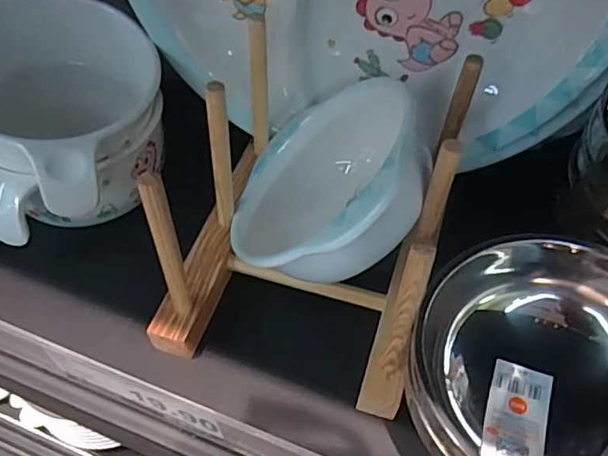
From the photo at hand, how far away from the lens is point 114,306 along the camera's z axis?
364 mm

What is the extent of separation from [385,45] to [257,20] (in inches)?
2.76

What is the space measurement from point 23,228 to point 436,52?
0.777 feet

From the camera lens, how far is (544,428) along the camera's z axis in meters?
0.234

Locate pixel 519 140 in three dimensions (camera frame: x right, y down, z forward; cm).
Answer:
(11.5, -4.6, 30.1)

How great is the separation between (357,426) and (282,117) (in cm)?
18.7

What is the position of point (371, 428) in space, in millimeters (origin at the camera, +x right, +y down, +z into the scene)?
(33, 97, 263)

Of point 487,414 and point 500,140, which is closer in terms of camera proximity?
point 487,414

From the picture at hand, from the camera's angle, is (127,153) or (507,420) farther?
(127,153)

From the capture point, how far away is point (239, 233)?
30.0cm

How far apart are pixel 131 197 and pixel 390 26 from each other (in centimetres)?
17.6

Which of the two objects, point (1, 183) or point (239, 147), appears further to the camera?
point (239, 147)

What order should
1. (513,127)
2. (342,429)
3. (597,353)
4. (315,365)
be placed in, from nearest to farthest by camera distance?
(597,353) < (342,429) < (513,127) < (315,365)

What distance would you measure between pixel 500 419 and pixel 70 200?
0.228 meters

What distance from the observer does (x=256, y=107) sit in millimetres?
325

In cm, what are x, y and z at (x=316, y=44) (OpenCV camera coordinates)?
(0.7, -10.1, 31.6)

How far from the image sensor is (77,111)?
0.346 m

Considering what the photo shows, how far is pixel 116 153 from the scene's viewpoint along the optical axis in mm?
305

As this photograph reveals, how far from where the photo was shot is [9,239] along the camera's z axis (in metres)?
0.295

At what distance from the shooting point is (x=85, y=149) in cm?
27.4

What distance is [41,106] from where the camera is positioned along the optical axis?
335 millimetres

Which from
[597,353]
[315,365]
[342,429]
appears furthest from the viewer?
[315,365]

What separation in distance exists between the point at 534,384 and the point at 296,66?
0.691ft
